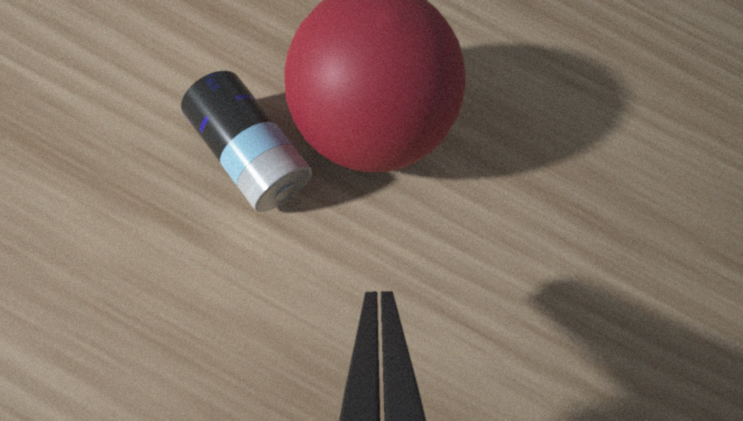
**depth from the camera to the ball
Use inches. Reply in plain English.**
The estimated depth of the ball from the camera is 5.4 inches.

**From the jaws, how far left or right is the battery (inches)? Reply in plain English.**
The TCP must translate sideways to align with the battery, by 1.8 inches to the left.

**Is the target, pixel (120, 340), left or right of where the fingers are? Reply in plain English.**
In the photo, pixel (120, 340) is found to the left of the gripper.

